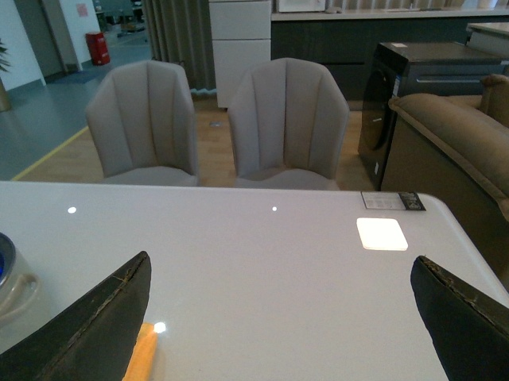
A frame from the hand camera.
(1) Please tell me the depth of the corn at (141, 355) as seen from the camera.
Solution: Depth: 40.0 cm.
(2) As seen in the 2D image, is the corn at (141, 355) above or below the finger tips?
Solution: The corn at (141, 355) appears below the finger tips in the 2D image.
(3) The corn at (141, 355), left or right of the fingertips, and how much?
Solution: Should be 15.2 cm to the left.
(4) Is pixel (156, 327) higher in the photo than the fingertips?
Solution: No.
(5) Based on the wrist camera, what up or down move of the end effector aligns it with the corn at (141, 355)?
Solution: Go 30.9 cm down.
